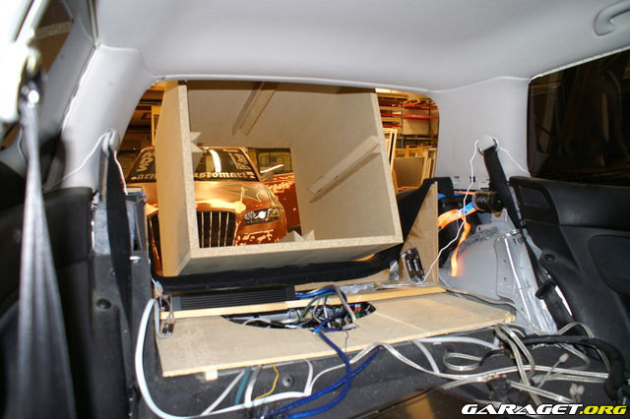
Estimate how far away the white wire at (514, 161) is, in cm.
145.0
